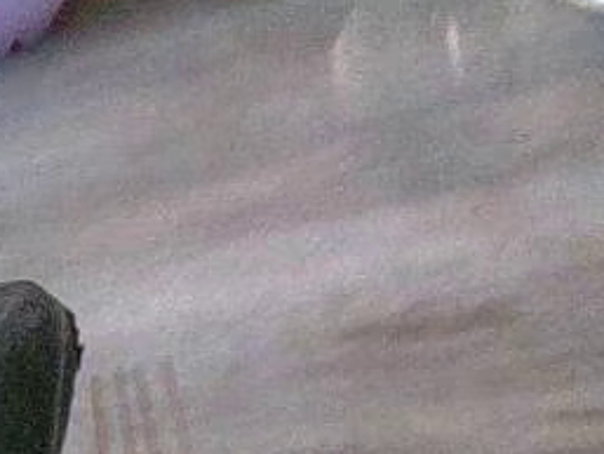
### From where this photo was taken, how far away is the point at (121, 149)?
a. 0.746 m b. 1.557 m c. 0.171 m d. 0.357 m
d

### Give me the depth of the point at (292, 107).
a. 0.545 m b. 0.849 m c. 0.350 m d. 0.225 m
c

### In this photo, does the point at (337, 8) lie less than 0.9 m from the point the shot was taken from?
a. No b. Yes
b

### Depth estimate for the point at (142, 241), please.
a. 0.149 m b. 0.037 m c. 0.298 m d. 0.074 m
c

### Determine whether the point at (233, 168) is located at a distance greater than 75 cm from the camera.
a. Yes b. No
b

